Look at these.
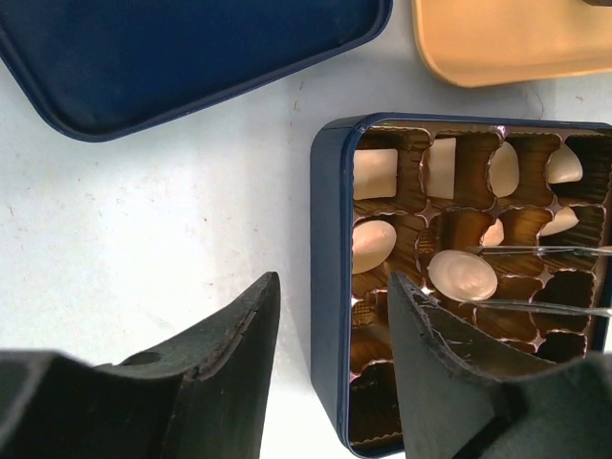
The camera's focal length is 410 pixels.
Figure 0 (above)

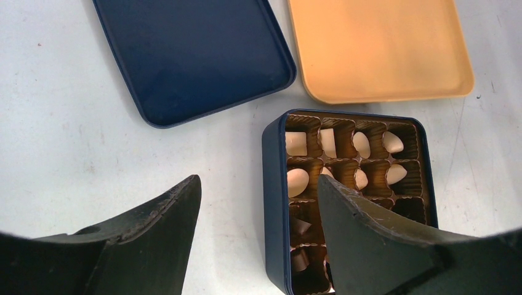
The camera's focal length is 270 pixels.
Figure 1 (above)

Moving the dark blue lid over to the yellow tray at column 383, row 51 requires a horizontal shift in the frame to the right.
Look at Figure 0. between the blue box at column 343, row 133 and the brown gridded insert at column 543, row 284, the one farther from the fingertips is the brown gridded insert.
